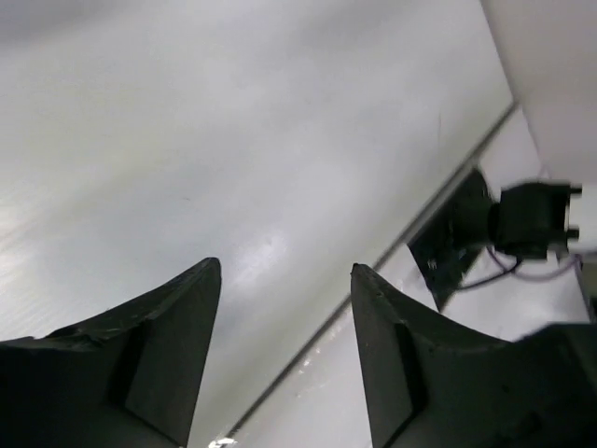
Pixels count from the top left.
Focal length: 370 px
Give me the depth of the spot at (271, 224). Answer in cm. 35.4 centimeters
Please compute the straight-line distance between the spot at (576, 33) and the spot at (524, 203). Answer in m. 0.332 meters
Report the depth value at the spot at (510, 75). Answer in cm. 62.8 centimeters
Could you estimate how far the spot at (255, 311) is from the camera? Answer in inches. 13.4 inches
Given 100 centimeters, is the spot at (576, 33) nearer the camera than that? yes
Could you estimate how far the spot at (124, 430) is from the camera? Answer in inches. 2.9 inches
